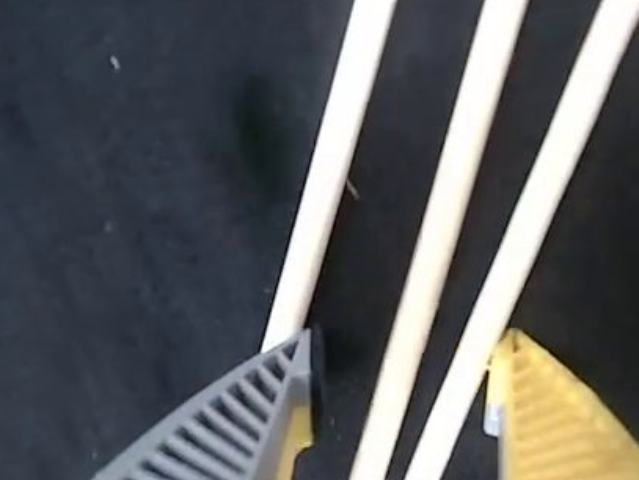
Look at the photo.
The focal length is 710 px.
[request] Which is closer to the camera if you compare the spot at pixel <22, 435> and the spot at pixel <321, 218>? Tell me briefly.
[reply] The spot at pixel <321, 218>.
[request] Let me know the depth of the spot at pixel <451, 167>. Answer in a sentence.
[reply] It's 0.118 meters away.
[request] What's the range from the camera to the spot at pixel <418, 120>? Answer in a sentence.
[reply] It's roughly 0.117 meters from the lens.
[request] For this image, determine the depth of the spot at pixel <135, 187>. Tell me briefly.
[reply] Depth: 0.127 meters.
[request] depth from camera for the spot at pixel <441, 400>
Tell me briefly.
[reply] Estimated at 0.130 meters.
